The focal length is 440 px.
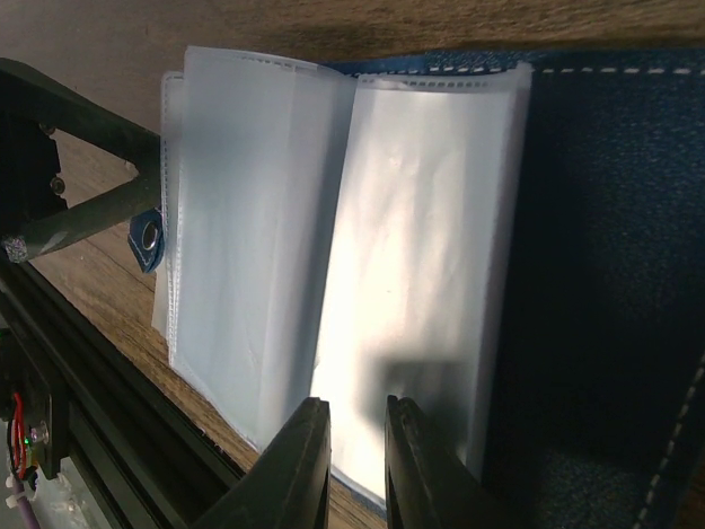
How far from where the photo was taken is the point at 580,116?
2.86 inches

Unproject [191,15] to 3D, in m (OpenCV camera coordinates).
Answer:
(-0.057, -0.088, 0.154)

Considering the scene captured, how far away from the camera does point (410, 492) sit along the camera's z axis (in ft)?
0.222

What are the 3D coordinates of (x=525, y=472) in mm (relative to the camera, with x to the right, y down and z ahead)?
(33, 39, 83)

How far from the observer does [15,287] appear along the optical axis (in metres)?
0.355

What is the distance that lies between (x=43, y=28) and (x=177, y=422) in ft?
0.823

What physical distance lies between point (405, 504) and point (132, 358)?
17.6 centimetres

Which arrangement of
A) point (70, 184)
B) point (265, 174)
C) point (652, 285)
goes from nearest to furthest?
point (652, 285)
point (265, 174)
point (70, 184)

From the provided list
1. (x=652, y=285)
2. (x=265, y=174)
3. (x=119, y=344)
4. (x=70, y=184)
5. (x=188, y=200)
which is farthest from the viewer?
(x=70, y=184)

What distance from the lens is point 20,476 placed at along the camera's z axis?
31.6cm

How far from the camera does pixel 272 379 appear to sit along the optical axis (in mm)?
109

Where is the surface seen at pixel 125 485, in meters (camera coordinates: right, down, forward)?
(-0.114, 0.111, 0.217)

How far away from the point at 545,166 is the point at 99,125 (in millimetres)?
122

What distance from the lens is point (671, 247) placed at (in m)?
0.065

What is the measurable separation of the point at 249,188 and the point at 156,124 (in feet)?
0.321

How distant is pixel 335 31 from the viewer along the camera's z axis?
0.109 meters

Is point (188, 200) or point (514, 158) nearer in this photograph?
point (514, 158)

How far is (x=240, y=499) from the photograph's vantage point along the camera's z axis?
2.20 inches

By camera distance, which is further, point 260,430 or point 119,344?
point 119,344

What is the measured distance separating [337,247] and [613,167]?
0.055 m

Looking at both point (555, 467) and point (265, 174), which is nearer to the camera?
point (555, 467)

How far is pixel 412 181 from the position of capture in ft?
0.281
